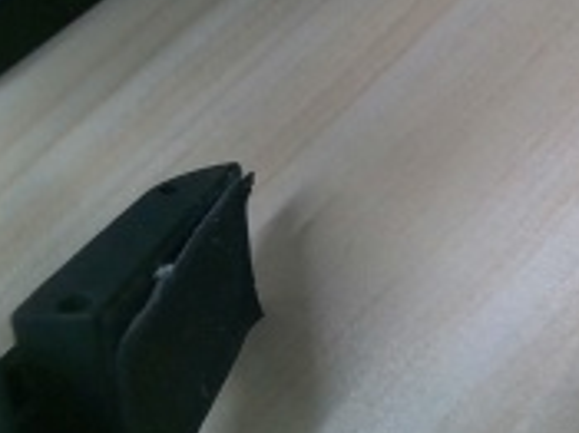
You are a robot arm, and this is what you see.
Need depth of pixel (220, 312) from the camera. (in cm) Round it. Answer: 8 cm
Of pixel (507, 84) and pixel (223, 289), which is a longer way from the camera? Answer: pixel (507, 84)
Find the depth of pixel (203, 24). (in cm) Round it. Answer: 13 cm
Next, the distance between pixel (282, 259) and pixel (279, 411). (in cm) Round it. Answer: 2 cm
Distance, pixel (11, 209) to pixel (507, 84), in cm? Round it. Answer: 8 cm
Please tell me the depth of pixel (279, 411) as seen from the camera. (in cm) Round it. Answer: 10 cm
is pixel (11, 209) further away than 20 cm from cam
Return a boolean. Answer: false
